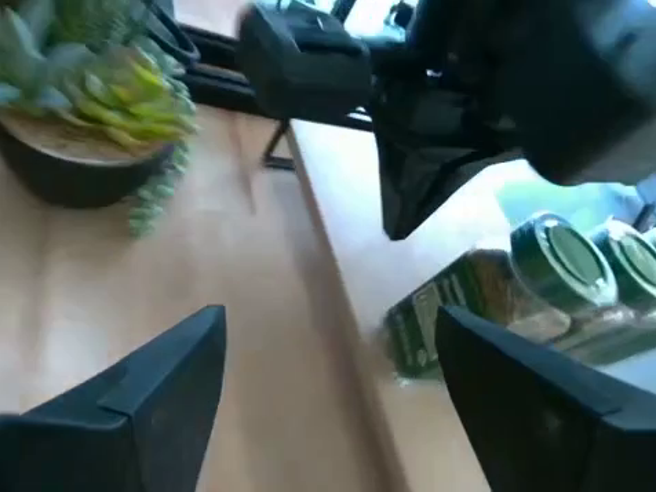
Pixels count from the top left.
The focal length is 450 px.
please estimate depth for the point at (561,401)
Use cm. 6.7 centimeters
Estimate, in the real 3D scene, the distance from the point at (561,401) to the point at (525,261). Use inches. 5.2 inches
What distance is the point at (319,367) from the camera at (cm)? 27.8 centimeters
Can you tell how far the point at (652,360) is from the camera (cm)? 208.8 centimeters
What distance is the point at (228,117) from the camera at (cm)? 36.1 centimeters
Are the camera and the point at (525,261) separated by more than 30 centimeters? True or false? False
